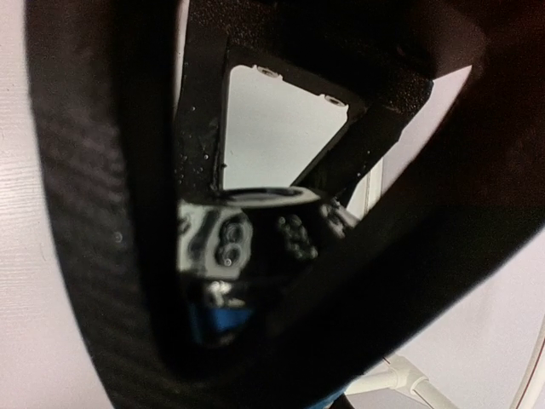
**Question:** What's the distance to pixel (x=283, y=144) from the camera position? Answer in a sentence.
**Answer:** Pixel (x=283, y=144) sits about 40.5 cm away.

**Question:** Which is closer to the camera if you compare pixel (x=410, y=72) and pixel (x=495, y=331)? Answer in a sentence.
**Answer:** I'd say pixel (x=410, y=72).

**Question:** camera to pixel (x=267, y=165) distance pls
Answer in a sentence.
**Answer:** Pixel (x=267, y=165) sits about 39.1 cm away.

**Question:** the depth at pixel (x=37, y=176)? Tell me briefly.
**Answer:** Roughly 22.4 cm from the viewpoint.

